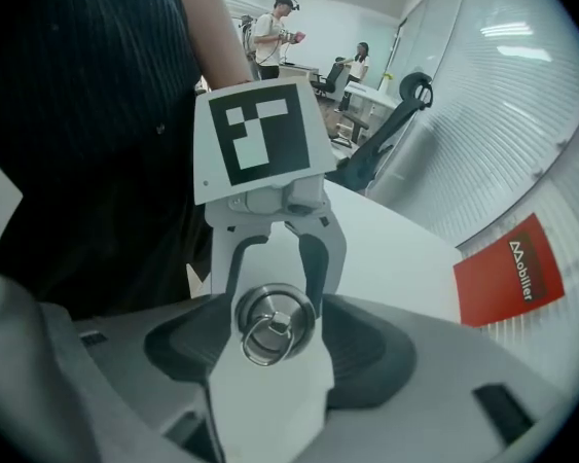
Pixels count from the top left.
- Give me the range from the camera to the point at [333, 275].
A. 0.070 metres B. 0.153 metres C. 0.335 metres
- B
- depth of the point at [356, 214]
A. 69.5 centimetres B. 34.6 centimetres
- B
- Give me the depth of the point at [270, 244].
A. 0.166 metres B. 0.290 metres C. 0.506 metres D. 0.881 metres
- B
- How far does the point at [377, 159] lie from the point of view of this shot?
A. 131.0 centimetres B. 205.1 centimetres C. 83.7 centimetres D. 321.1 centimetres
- C
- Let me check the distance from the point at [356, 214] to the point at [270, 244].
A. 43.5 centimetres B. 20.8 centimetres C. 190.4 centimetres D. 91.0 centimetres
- B
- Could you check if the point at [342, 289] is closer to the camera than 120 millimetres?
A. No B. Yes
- A
